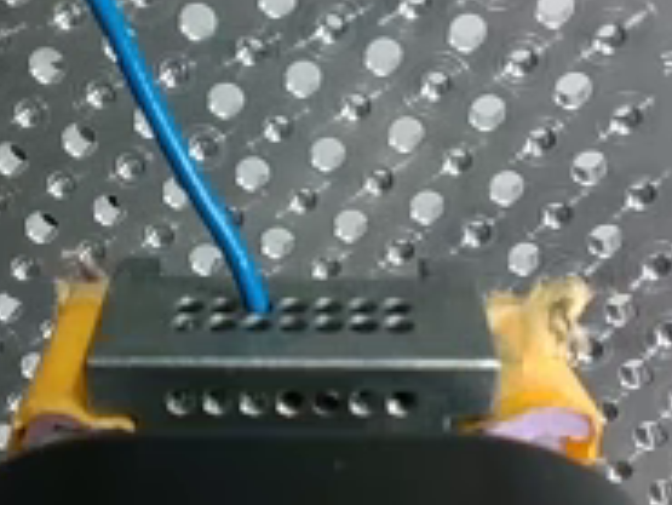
- Say how far the spot at pixel (539, 492) is from the spot at pixel (310, 267). Give it in inches. Tell me briefly.
- Somewhere around 9.1 inches.
- Could you estimate how far the spot at pixel (626, 19) is from the camera? Give it in inches. Answer in a sentence.
- That's 10.8 inches.
- How far does the camera sit from the spot at pixel (495, 219)? Give it in inches. Tell me briefly.
- 11.9 inches or so.
- distance camera the spot at pixel (303, 459)
Give it in inches. Tell me briefly.
- About 3.4 inches.
- Please tell me the depth of the spot at pixel (310, 267) as seen from the camera. Give it in inches. Tell me briefly.
- Somewhere near 12.4 inches.
- How far is the spot at pixel (648, 274) to the spot at pixel (626, 19)? Give it in inches. Tell me briefly.
- Estimated: 2.8 inches.
- Tell me how far into the scene the spot at pixel (622, 383) sits, measured from the camera. Give it in inches. Answer in a sentence.
- I'd estimate 12.7 inches.
- How far off is the spot at pixel (648, 274) from whoever took this picture? Give it in inches. Answer in a sentence.
- Its depth is about 12.0 inches.
